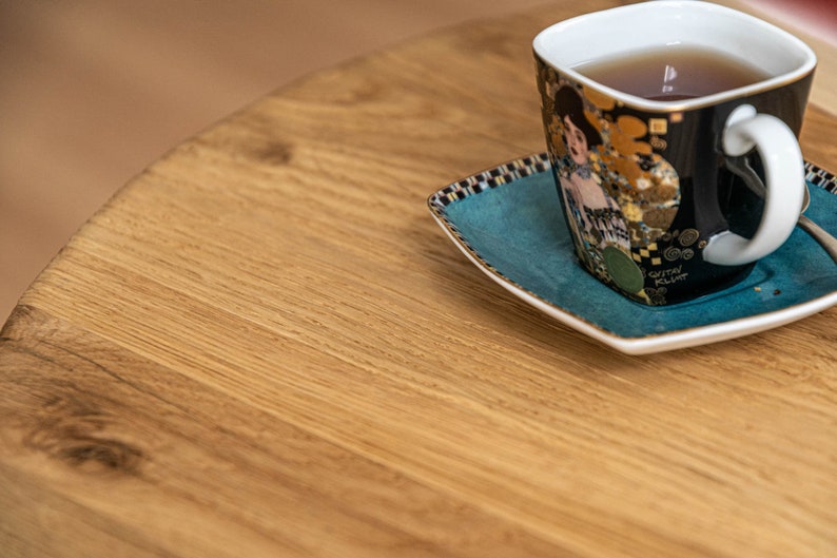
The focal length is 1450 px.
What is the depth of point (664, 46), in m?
0.465
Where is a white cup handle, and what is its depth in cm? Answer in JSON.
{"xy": [775, 185], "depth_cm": 41.2}
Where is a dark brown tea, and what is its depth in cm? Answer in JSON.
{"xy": [673, 73], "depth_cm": 45.6}
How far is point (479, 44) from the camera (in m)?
0.608
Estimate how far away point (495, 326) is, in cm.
45.4
